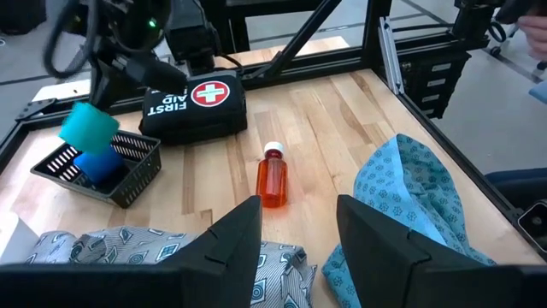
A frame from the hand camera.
Determine the distance from the surface at (63, 276) to the surface at (396, 269). Reply in plain English.

From the surface at (63, 276) to the surface at (396, 269) it is 0.063 m.

Determine the distance from the surface at (234, 157) to the surface at (470, 74). Reply in plain English.

From the surface at (234, 157) to the surface at (470, 74) it is 2.212 m.

Determine the distance from the surface at (157, 187) to the surface at (75, 85). Reply in plain English.

From the surface at (157, 187) to the surface at (75, 85) it is 0.443 m.

Next: the surface at (396, 269) or the surface at (470, 74), which is closer to the camera? Reply in plain English.

Looking at the surface at (396, 269) and the surface at (470, 74), the camera sits closer to the surface at (396, 269).

the depth at the surface at (75, 85)? Reply in plain English.

The photo places the surface at (75, 85) at a depth of 0.656 m.

